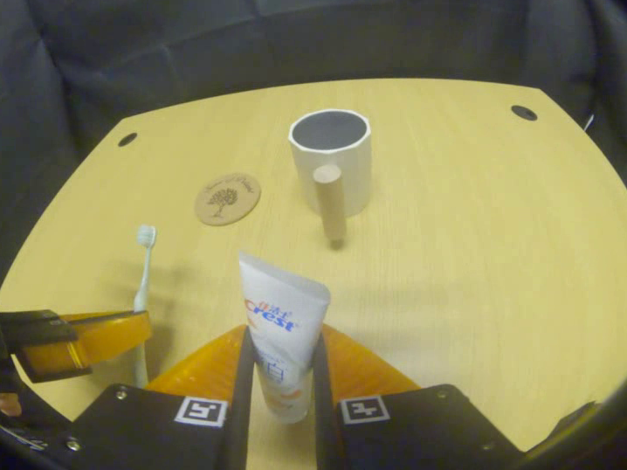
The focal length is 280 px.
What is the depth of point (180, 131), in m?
0.54
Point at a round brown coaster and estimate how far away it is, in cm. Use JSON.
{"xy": [229, 196], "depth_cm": 35.5}
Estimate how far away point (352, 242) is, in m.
0.27
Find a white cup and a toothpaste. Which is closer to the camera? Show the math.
White cup: pixel (329, 133), depth ~ 28.6 cm
Toothpaste: pixel (286, 299), depth ~ 10.7 cm
Comparison: 10.7 < 28.6
Closer: toothpaste
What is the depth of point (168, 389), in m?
0.07
